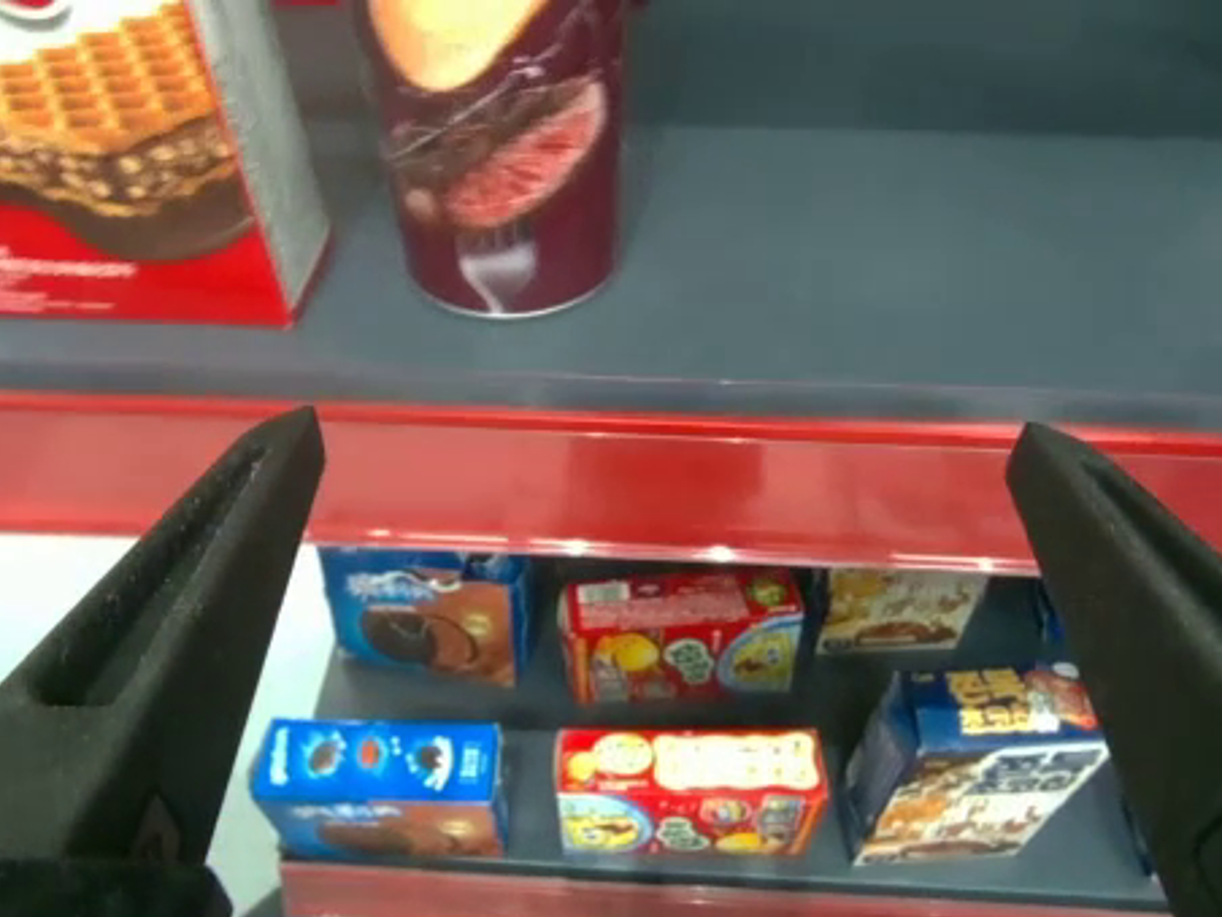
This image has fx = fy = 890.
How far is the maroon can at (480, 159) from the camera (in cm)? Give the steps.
True size: about 5.9 cm
Edge pixels: (385, 159), (617, 159)
Size in pixels = 617 - 385 = 232 px
Distance from the camera = focal length * true size / size in pixels = 890 * 5.9 / 232 = 22.6 cm
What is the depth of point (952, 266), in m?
0.260
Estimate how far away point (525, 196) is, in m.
0.222
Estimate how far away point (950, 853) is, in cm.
52.4
